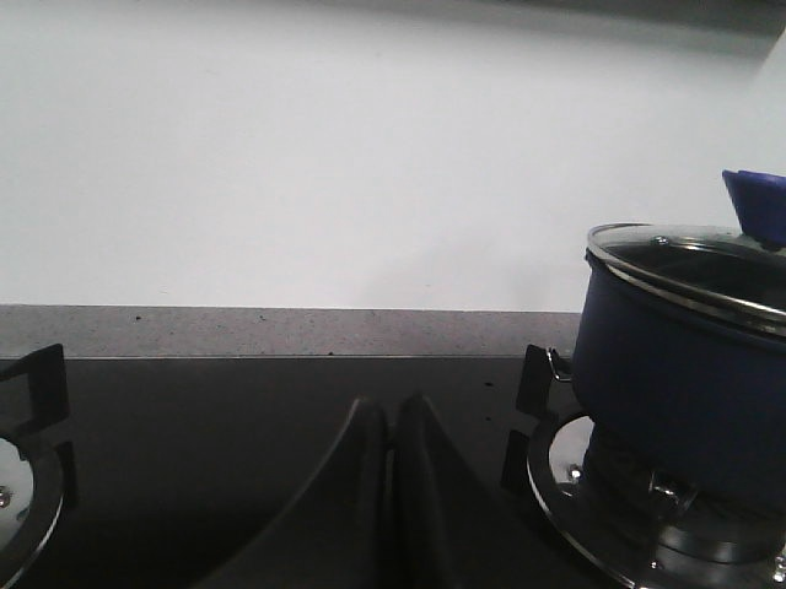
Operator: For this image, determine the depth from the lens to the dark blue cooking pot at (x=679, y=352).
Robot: 26.0 centimeters.
